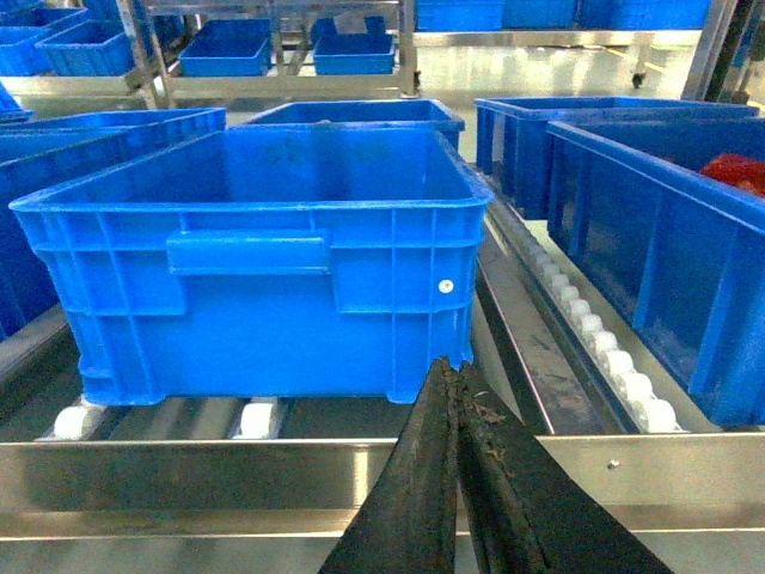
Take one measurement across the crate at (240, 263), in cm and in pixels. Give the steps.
True size ~ 29.1 cm
Edge pixels: (47, 265), (476, 262)
Size in pixels = sqrt((476 - 47)**2 + (265 - 262)**2) = 429 px
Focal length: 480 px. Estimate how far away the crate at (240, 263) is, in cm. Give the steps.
Distance = focal length * true size / size in pixels = 480 * 29.1 / 429 = 32.6 cm
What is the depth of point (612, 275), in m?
0.525
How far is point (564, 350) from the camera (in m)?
0.520
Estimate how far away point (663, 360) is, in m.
0.422
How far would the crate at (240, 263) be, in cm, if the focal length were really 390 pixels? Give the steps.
Distance = focal length * true size / size in pixels = 390 * 29.1 / 429 = 26.5 cm
